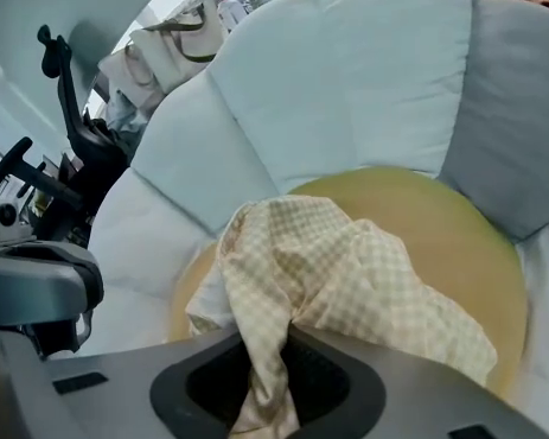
Query: The point at x=115, y=142 closer than the point at x=164, y=180? True or false?
Result: False
Query: Could you check which is nearer to the camera, the point at x=259, y=159 or the point at x=426, y=158?
Result: point at x=426, y=158
Query: If I'm looking through this camera, how far away is the point at x=242, y=182 in centimeters? Just the number.
Result: 28.3
Query: Find the distance between the point at x=106, y=208 and the camera. In centimeters, please. Just the number.
Result: 26.2
Query: Can you measure the point at x=147, y=190 to the point at x=426, y=158 in centimeters? Just the number.
Result: 44.4
